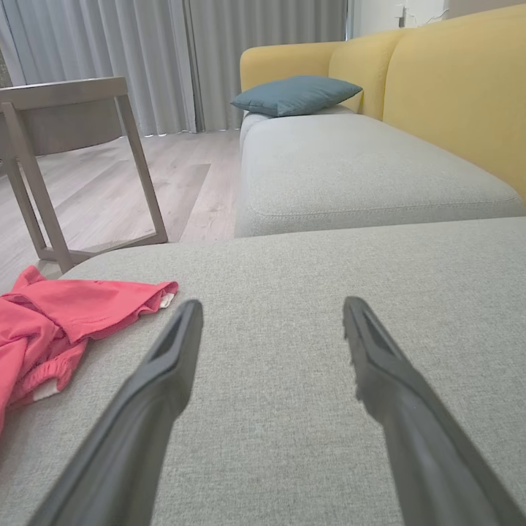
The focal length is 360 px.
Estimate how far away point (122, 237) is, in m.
1.431
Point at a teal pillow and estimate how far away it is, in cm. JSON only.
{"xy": [298, 96], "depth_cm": 159.7}
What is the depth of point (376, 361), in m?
0.080
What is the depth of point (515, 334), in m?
0.272
